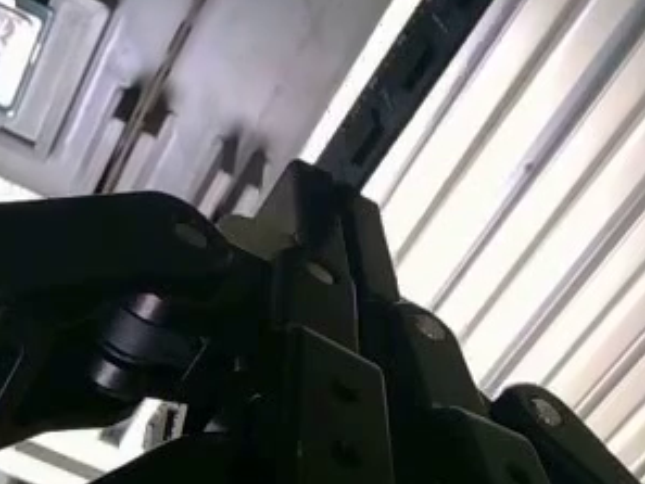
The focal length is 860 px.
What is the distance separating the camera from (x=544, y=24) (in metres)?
0.27

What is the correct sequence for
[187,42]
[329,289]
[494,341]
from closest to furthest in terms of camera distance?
[329,289] < [187,42] < [494,341]

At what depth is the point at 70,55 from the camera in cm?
25.5

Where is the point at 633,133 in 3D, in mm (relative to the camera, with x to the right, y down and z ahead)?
(103, -36, 289)

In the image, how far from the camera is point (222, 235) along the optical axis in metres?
0.12

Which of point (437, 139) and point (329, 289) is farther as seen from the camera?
point (437, 139)

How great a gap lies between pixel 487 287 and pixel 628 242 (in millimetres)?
52

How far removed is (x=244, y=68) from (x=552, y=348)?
0.16 metres

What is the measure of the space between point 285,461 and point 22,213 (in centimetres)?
4.4

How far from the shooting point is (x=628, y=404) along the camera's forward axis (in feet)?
1.12

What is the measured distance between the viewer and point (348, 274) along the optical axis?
0.412 feet

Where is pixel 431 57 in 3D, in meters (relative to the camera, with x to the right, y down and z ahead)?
(0.018, -0.030, 0.141)

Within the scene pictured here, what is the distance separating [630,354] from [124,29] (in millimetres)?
220

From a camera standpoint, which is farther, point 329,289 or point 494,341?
point 494,341

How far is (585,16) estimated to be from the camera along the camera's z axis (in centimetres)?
27.0

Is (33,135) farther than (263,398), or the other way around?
(33,135)

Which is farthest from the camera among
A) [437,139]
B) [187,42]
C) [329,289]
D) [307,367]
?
[437,139]

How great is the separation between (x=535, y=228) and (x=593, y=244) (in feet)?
0.07

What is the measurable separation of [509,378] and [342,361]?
25.3 centimetres

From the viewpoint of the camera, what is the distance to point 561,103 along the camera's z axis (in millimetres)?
284

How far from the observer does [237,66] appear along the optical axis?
0.876 ft

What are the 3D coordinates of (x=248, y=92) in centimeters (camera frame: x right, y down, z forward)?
(-2.3, -4.7, 27.1)

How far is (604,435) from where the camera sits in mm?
348
